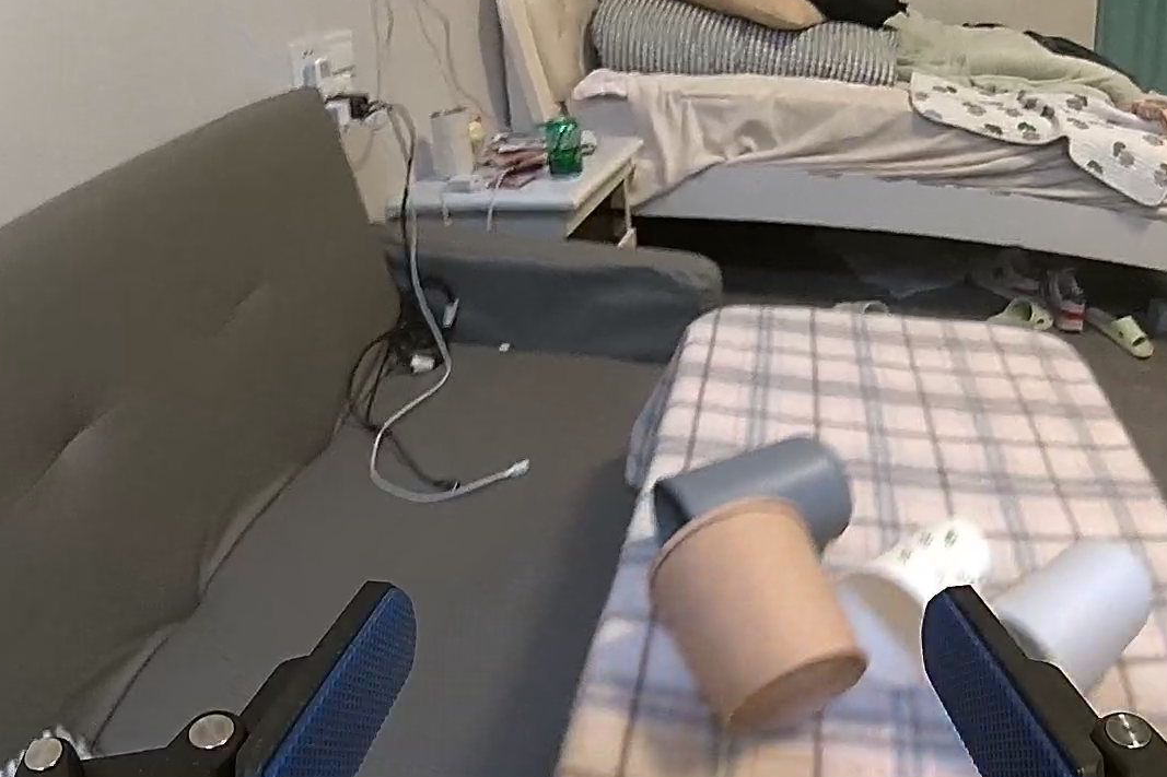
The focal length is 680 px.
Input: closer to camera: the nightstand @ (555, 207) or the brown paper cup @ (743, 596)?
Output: The brown paper cup
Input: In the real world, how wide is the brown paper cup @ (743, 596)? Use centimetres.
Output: Roughly 8 cm
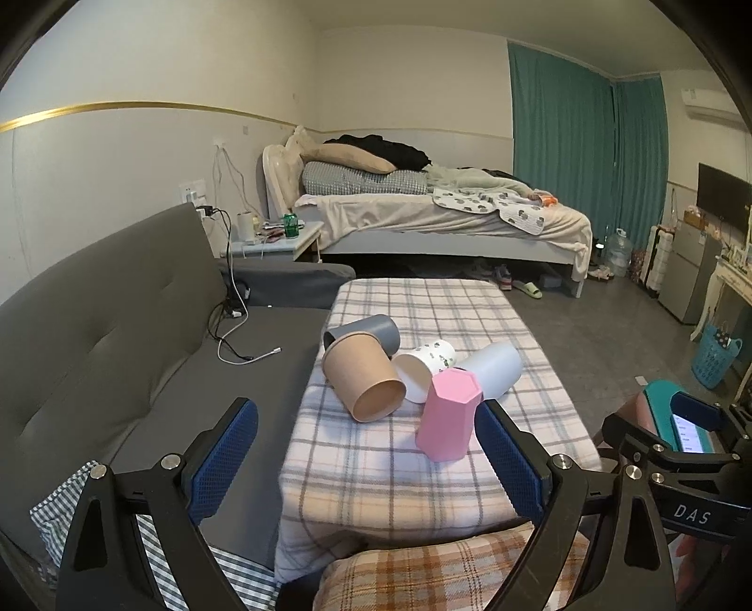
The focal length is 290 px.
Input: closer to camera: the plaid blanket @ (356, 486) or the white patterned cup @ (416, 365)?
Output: The plaid blanket
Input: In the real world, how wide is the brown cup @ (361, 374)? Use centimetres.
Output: Roughly 8 cm
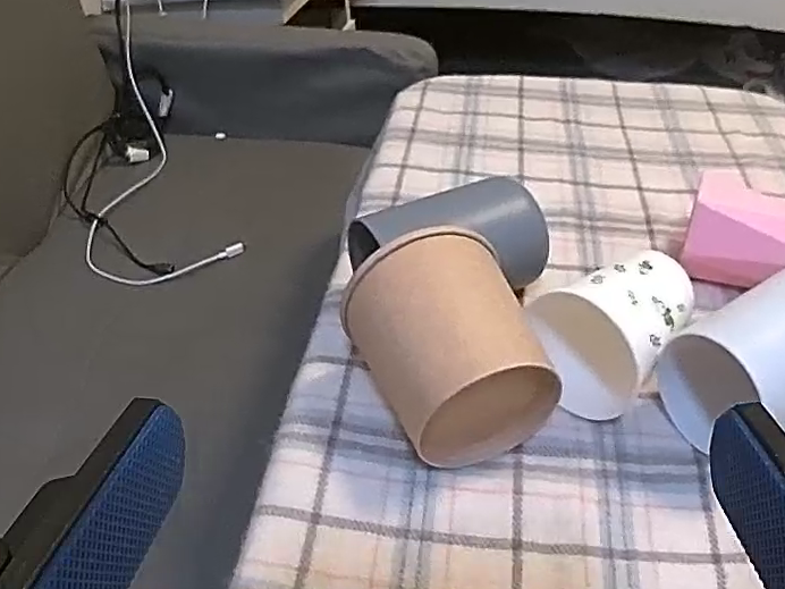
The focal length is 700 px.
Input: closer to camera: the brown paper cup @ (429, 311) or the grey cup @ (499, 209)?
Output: The brown paper cup
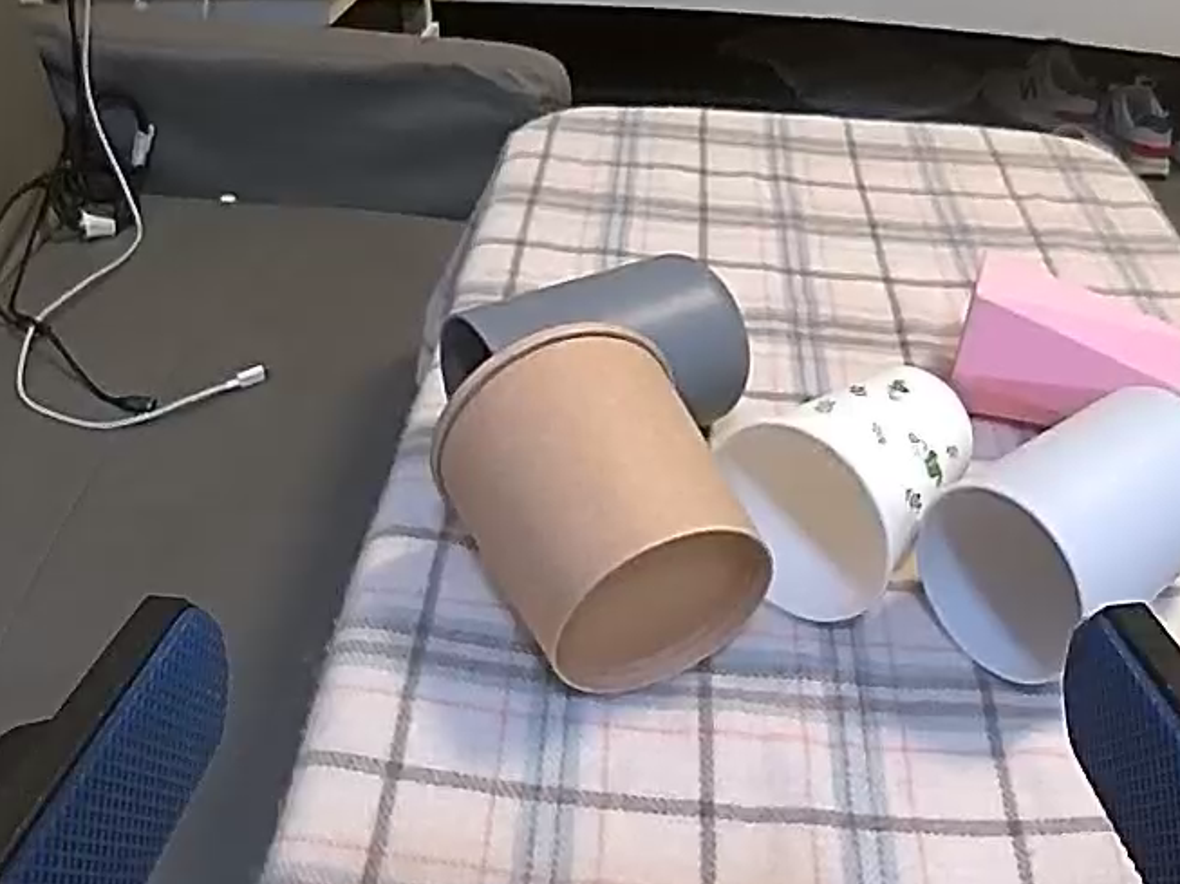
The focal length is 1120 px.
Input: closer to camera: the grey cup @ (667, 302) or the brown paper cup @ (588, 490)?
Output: The brown paper cup
